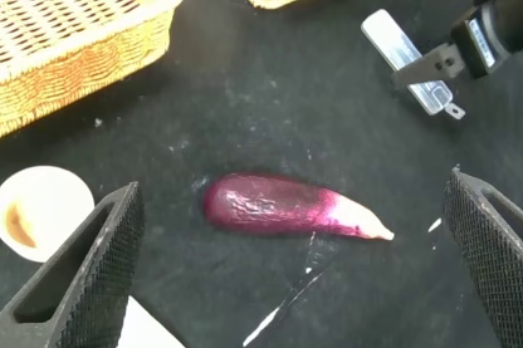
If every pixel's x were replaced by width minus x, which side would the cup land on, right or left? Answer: right
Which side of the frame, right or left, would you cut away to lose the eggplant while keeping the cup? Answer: right
